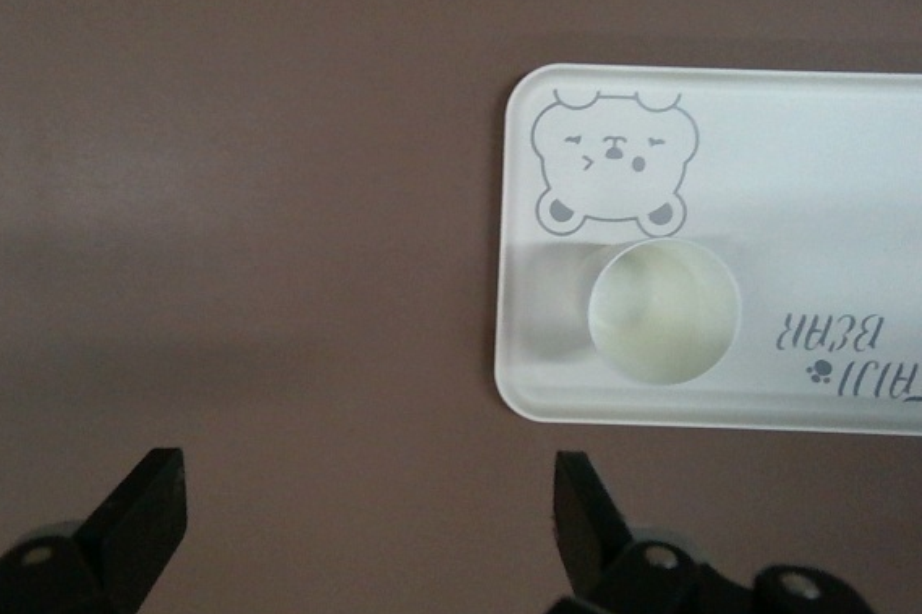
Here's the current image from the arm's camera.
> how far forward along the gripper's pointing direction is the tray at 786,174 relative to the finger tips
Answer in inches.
roughly 9.1 in
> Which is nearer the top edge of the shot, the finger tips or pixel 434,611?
the finger tips
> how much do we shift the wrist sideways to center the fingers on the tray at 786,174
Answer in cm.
right by 24.5 cm
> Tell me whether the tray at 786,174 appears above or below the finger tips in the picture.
above
